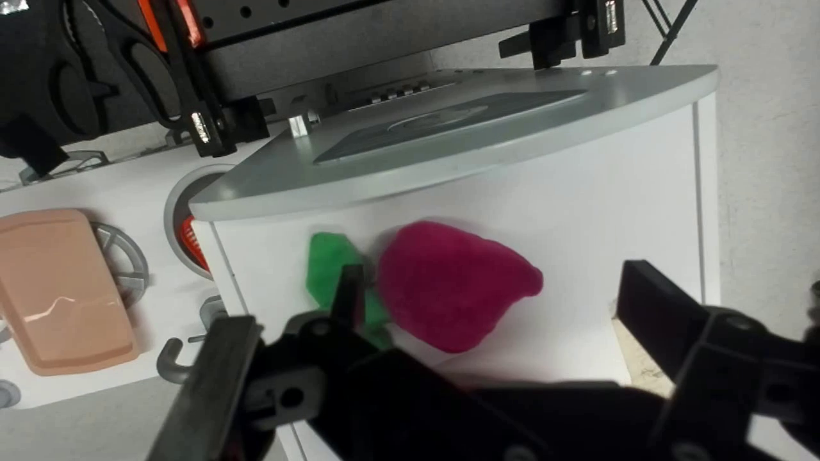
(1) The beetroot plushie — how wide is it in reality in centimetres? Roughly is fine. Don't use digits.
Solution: Six centimetres
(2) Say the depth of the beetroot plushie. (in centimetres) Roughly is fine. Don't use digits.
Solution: Twenty centimetres
